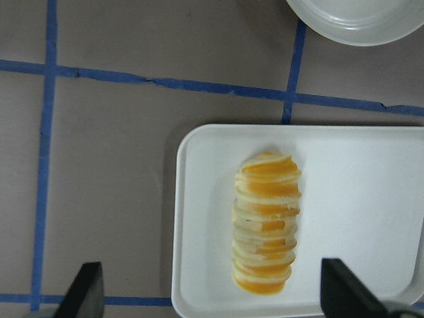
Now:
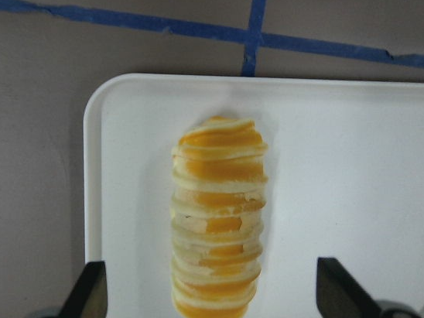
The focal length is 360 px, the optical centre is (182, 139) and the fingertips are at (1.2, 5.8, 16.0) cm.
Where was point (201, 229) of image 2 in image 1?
[257, 229]
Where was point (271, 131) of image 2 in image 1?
[302, 160]
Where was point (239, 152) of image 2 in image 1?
[283, 177]
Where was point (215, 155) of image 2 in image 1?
[268, 180]
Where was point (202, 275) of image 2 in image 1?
[257, 259]
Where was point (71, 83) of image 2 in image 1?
[167, 131]
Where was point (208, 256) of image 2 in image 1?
[262, 247]
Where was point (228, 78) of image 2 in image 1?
[274, 126]
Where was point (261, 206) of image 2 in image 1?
[297, 212]
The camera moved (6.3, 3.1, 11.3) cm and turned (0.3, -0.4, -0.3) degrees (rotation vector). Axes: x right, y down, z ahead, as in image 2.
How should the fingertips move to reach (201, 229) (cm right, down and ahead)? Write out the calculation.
Match in image 1: (257, 229)
Lens distortion: small
Corrected for the turn = (257, 229) rotated by (-0.3, 0.4, 0.3) degrees = (259, 232)
Disparity in x = 259 - 201 = 58 px
Pixels from centre = 259 - 182 = 77 px
Depth = (focal length * move right - pixels from centre * move ahead) / disparity = (360 * 6.3 - 77 * 11.3) / 58 = (2268 - 870.1) / 58 = 1397.9 / 58 = 24.1 cm
Right of the camera = (x - centre x) * depth / focal length = (201 - 182) * 24.1 / 360 = 1.3 cm
Down from the camera = (y - centre y) * depth / focal length = (229 - 139) * 24.1 / 360 = 6.0 cm
Offset = (right, down, depth) - fingertips = (1.3, 6.0, 24.1) - (1.2, 5.8, 16.0) = (0.1, 0.2, 8.1) cm
If I closed now, would that point be between the fingertips? no
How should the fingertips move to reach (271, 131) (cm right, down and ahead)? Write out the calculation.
Match in image 1: (302, 160)
Lens distortion: small
Corrected for the turn = (302, 160) rotated by (-0.3, 0.4, 0.3) degrees = (305, 163)
Disparity in x = 305 - 271 = 34 px
Pixels from centre = 305 - 182 = 123 px
Depth = (focal length * move right - pixels from centre * move ahead) / disparity = (360 * 6.3 - 123 * 11.3) / 34 = (2268 - 1389.9) / 34 = 878.1 / 34 = 25.8 cm
Right of the camera = (x - centre x) * depth / focal length = (271 - 182) * 25.8 / 360 = 6.4 cm
Down from the camera = (y - centre y) * depth / focal length = (131 - 139) * 25.8 / 360 = -0.6 cm
Offset = (right, down, depth) - fingertips = (6.4, -0.6, 25.8) - (1.2, 5.8, 16.0) = (5.2, -6.4, 9.8) cm
If I closed now, would that point be between the fingertips? no
